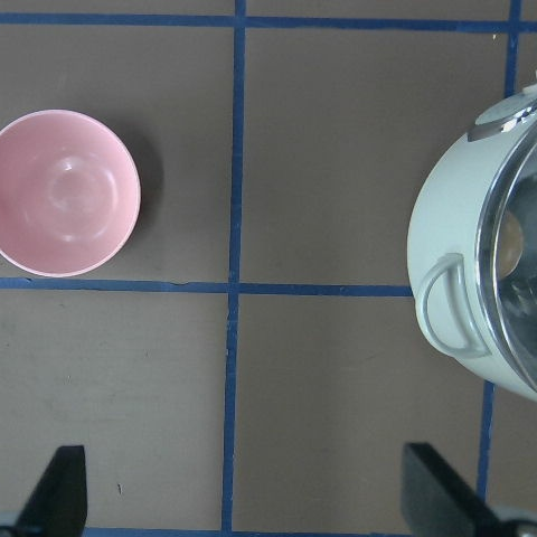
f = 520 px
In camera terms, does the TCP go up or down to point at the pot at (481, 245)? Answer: up
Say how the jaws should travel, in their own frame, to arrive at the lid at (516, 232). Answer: right 24.5 cm; up 6.1 cm; forward 26.7 cm
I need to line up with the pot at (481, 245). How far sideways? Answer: right 17.7 cm
